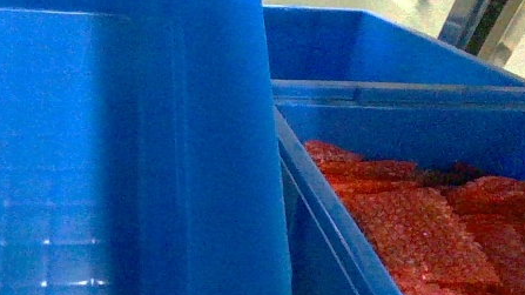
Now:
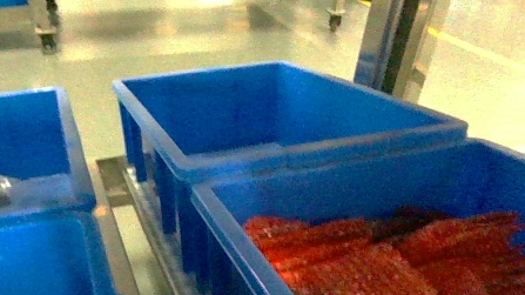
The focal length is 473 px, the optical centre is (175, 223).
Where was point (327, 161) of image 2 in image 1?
[393, 102]
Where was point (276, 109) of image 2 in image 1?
[349, 59]
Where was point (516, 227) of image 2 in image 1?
out of view
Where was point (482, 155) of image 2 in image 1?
out of view
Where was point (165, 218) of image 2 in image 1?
hidden
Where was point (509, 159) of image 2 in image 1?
out of view
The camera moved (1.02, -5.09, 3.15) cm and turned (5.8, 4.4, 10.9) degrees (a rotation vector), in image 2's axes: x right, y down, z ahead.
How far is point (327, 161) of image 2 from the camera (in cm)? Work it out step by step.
Match in image 1: (393, 102)
Lens distortion: small
With the camera's turn undone = (393, 102) rotated by (-5.8, -4.4, -10.9) degrees = (325, 121)
Disparity in y = 121 − 161 = -40 px
Pixels from centre = 121 − 223 = -102 px
Depth = (focal length × move down − pixels from centre × move ahead) ÷ disparity = (473 × (-5.09) − (-102) × 3.15) ÷ (-40) = (-2407.57 − (-321.3)) ÷ (-40) = -2086.27 ÷ (-40) = 52.2 cm
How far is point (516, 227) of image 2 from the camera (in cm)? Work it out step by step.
Match in image 1: out of view, so can't triangulate
Depth by eye ≈ 48.3 cm
